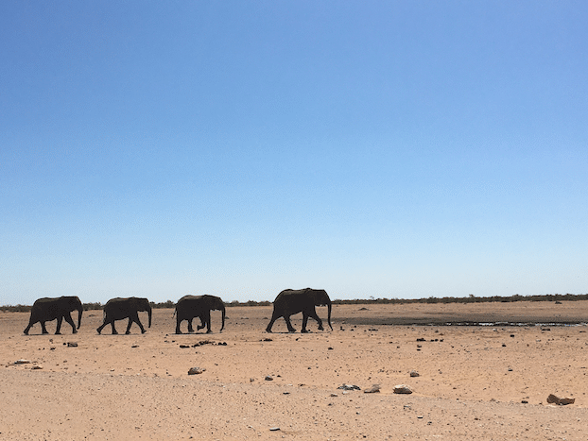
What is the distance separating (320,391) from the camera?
12.8m

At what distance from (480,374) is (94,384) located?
9.91 meters

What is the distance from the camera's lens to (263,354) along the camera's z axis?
839 inches

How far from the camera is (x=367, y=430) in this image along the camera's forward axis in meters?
9.72

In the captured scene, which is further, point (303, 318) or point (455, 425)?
point (303, 318)

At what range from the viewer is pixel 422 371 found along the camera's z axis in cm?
1762

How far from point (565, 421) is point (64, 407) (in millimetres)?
8376

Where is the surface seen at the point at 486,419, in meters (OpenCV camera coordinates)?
(3.08, 3.23, 10.52)

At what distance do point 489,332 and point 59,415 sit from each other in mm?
25549

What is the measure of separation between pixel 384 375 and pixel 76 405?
851cm

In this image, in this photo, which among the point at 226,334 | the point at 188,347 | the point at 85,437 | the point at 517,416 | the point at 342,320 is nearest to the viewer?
the point at 85,437

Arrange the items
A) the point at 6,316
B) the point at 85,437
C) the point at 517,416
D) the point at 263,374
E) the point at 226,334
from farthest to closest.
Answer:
the point at 6,316 → the point at 226,334 → the point at 263,374 → the point at 517,416 → the point at 85,437

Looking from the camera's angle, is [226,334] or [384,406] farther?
[226,334]

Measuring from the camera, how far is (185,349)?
74.0 ft

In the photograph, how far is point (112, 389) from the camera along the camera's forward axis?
12.7m

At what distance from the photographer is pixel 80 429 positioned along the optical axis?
9.49m

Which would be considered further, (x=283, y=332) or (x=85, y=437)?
(x=283, y=332)

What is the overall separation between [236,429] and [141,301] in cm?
2617

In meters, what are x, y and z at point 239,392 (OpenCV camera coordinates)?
(-1.08, 3.43, 12.51)

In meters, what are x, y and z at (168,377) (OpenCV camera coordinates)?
(-3.03, 3.82, 15.10)

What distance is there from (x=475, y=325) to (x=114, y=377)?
2931 cm

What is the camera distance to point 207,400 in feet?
38.1

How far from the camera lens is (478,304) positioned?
79.5 m
